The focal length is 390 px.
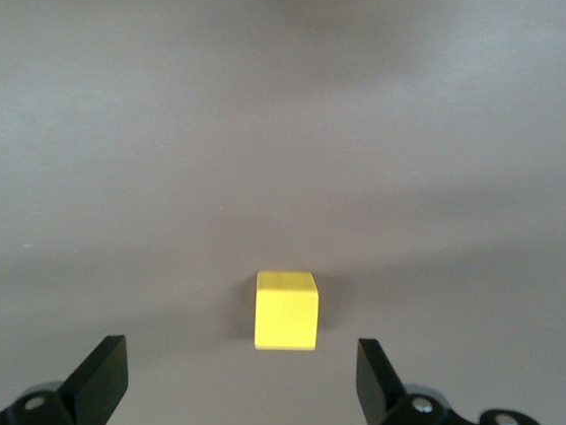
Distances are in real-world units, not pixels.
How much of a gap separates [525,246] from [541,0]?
0.687 ft

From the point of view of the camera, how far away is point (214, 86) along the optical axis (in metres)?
0.325

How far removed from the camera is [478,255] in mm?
360

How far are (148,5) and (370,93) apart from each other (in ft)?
0.646

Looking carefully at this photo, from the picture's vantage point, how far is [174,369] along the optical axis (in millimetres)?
367

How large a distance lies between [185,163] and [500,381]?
360 mm

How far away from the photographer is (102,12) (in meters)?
0.311

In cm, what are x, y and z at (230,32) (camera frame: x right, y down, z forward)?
(-4.3, -14.8, 31.8)

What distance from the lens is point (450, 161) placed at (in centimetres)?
34.4

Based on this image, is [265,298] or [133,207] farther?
[133,207]

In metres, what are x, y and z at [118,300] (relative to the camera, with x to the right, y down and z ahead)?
(-0.150, 0.080, 0.353)

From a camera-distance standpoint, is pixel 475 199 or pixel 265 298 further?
pixel 475 199

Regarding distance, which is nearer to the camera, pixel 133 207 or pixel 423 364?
pixel 133 207

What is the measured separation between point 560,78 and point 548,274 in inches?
6.83

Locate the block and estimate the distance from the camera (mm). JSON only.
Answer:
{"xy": [286, 310], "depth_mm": 312}

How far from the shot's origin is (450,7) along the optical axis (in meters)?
0.322

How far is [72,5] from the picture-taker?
1.013ft

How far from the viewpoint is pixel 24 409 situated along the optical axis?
3.99 inches
